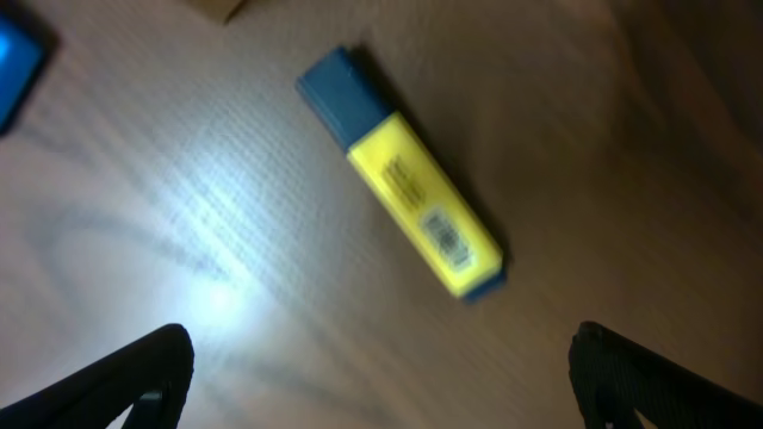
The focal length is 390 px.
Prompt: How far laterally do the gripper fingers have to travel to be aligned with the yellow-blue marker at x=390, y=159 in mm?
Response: 5 millimeters right.

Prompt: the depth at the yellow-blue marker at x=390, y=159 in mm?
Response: Roughly 154 millimeters.

